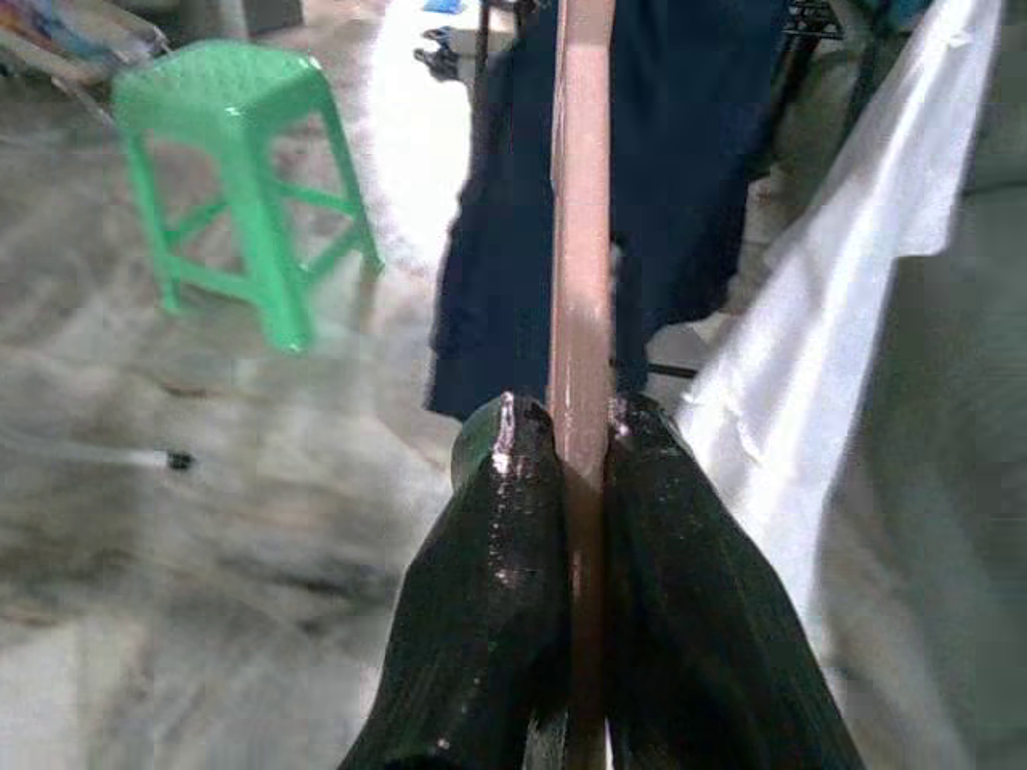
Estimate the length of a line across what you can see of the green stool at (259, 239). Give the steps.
Actual size ≈ 50.4 cm
Endpoints: (203, 44), (291, 349)
Size in the image = √((291 − 203)² + (349 − 44)²) = 317 px
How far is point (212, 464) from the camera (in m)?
0.945
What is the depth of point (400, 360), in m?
1.109
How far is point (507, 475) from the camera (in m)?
0.070
